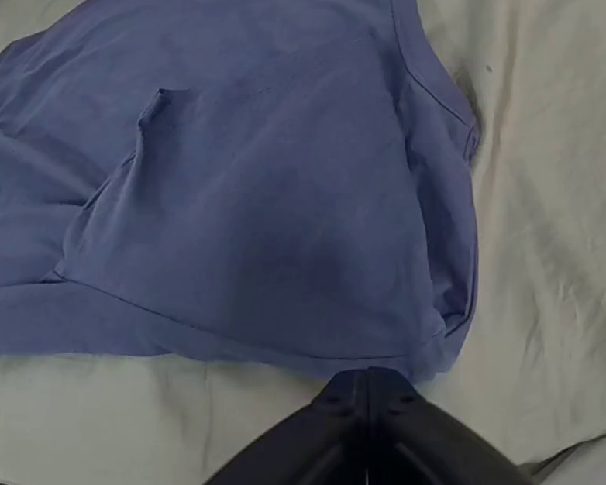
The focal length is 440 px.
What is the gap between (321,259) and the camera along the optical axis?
0.20 meters

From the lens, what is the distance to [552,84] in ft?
0.66

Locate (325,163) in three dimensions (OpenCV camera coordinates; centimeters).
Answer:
(1.1, -3.8, 21.1)

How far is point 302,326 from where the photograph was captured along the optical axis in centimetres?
18.9

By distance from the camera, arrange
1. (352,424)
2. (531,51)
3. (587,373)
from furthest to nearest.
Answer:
(531,51)
(587,373)
(352,424)

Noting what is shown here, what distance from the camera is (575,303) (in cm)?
15.5

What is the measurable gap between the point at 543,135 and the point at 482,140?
0.03 meters

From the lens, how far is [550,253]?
0.17 metres

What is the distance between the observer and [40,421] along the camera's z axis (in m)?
0.23

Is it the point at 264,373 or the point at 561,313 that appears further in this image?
the point at 264,373

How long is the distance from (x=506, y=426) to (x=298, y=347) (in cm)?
9.1

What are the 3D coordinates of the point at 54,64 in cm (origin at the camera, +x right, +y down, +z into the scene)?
(-28.0, -18.5, 41.4)

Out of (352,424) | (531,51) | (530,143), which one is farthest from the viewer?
(531,51)

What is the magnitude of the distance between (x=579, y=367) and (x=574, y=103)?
0.445 ft

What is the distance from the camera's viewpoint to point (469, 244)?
0.17m

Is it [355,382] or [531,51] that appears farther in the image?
[531,51]

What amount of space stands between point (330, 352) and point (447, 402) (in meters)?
0.05

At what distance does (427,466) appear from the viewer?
0.232 ft

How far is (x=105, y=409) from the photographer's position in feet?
0.72

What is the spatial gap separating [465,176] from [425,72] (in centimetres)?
7.3

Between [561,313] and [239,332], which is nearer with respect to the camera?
[561,313]

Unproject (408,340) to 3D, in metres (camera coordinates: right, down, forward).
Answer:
(0.041, 0.040, 0.169)

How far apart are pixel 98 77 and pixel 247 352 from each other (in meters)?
0.30
